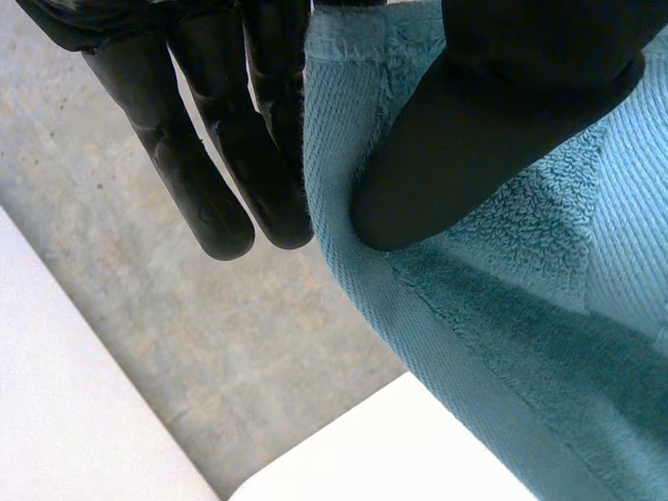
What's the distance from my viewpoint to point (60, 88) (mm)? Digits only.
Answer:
555
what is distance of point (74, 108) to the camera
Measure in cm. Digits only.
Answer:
55.8
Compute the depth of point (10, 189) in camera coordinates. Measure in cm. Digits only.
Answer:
56.2
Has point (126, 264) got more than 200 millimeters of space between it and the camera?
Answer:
Yes.
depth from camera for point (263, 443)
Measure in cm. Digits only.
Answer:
60.8
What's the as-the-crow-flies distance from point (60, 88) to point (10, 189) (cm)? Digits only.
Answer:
15.6
